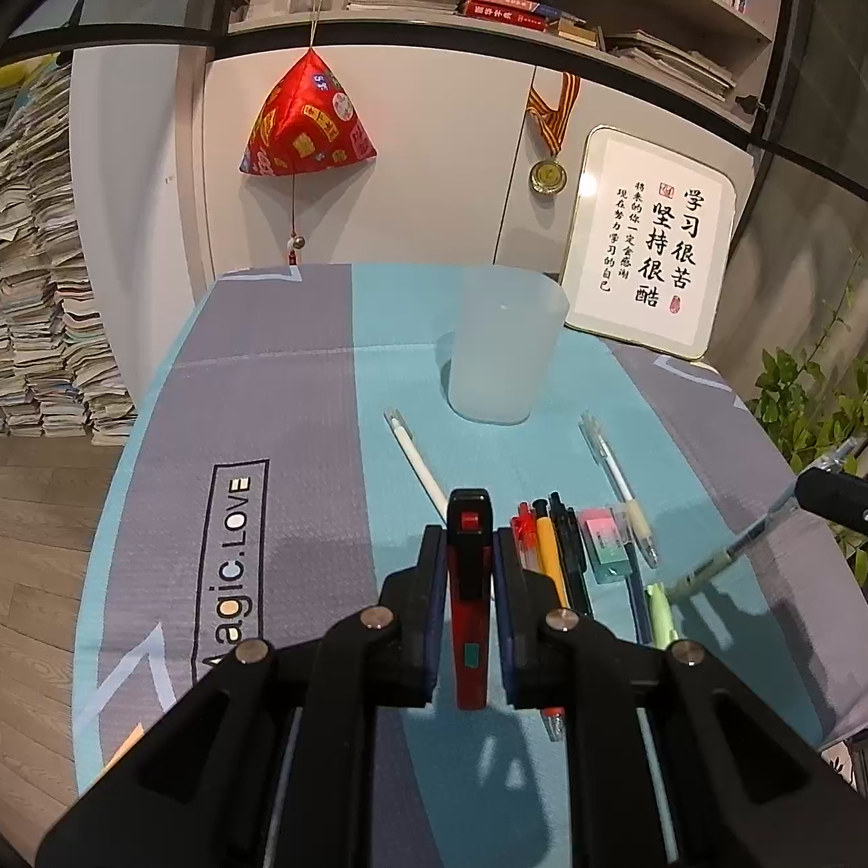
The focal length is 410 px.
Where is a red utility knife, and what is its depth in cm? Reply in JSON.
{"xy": [469, 601], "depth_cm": 11.5}
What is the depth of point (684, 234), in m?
0.372
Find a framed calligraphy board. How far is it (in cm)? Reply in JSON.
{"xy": [654, 247], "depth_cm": 37.9}
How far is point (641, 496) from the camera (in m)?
0.270
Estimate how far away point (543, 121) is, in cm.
50.1
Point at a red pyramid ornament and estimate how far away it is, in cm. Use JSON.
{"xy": [304, 125], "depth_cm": 35.0}
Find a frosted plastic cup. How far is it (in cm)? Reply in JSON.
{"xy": [505, 347], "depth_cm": 24.8}
